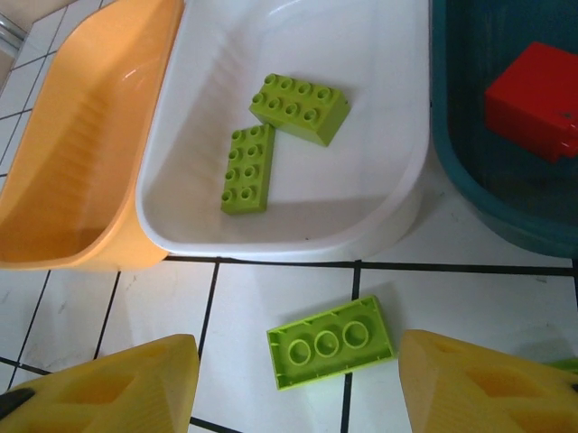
If I pad the canvas so the red brick @ (534, 99) ends up centred, which side needs the extra padding, left or right? right
To set a sponge in the same half of the image as the red brick @ (534, 99), should the robot put it in the left or right half? right
Suppose the picture is shown in a mirror. Does the teal tray @ (470, 181) then appear on the right? no
For a grab at the centre of this view, which way would the grab be too far relative to the teal tray @ (470, 181), left or right? left
